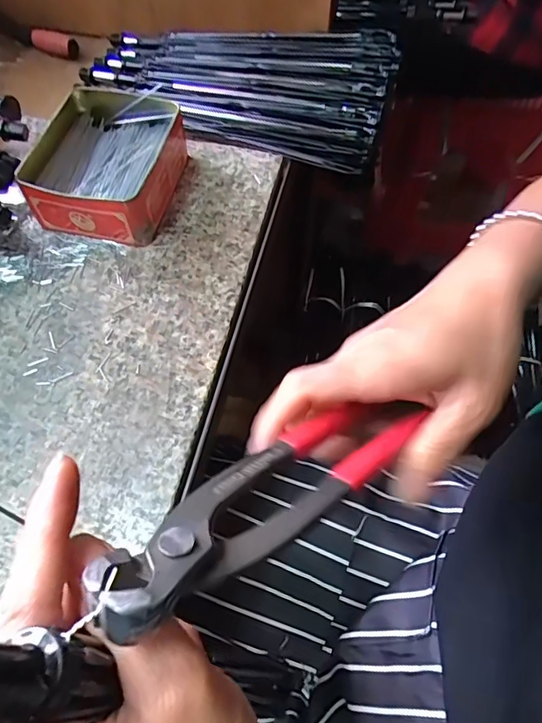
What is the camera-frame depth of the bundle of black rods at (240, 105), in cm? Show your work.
Edges: (83, 69), (375, 141)
Physical span across the line of sight ≈ 28.9 cm
Span in the image = √((375 - 83)² + (141 - 69)²) = 301 px
Focal length ≈ 490 px
Distance = focal length · physical span / span in the image = 490 · 28.9 / 301 = 47.0 cm
